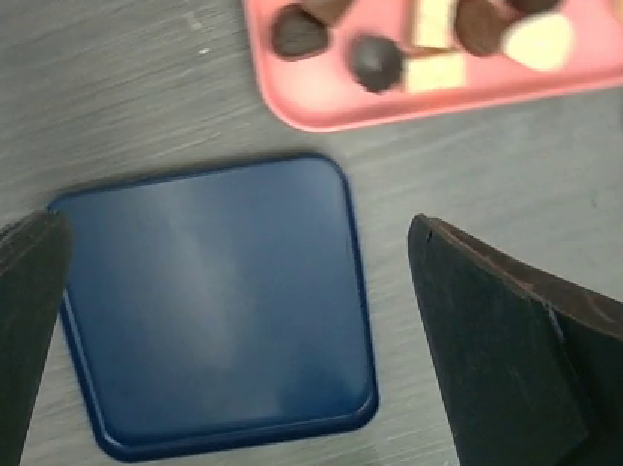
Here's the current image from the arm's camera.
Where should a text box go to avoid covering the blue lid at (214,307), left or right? right
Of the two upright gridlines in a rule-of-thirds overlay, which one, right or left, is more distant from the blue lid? right
